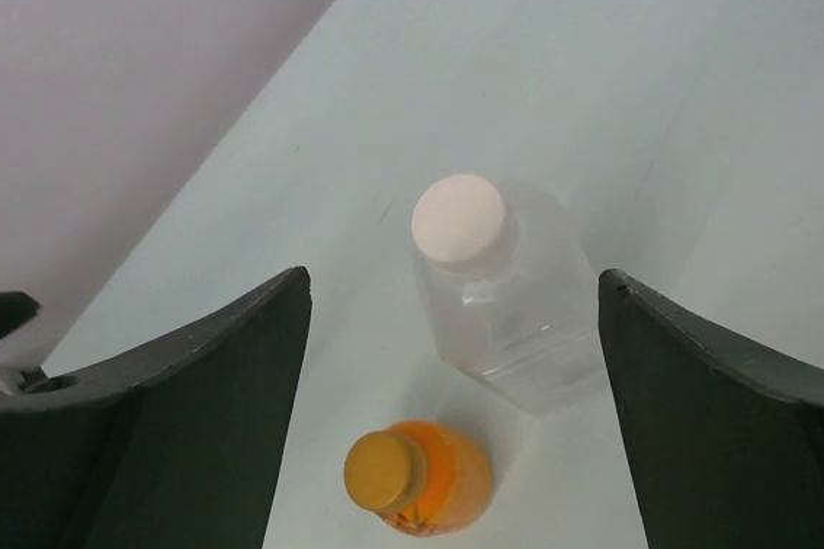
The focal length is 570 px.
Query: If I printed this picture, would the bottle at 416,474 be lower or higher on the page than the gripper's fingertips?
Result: lower
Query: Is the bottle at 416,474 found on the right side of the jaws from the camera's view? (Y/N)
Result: N
